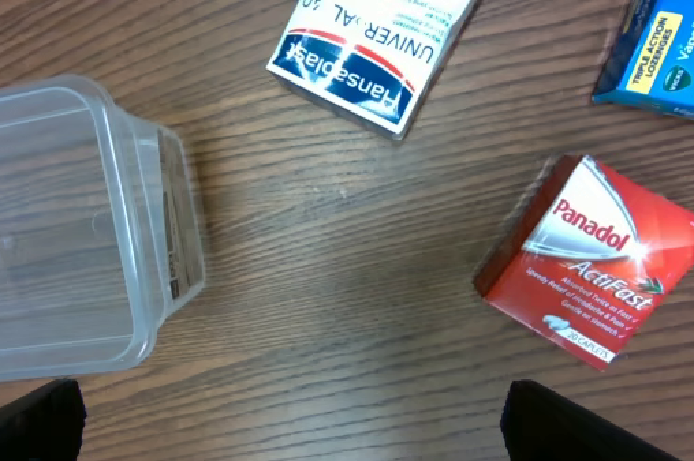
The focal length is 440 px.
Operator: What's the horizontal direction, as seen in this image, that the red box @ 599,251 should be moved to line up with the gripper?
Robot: left
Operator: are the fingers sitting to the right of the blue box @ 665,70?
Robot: no
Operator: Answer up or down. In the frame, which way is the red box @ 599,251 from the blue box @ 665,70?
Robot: down
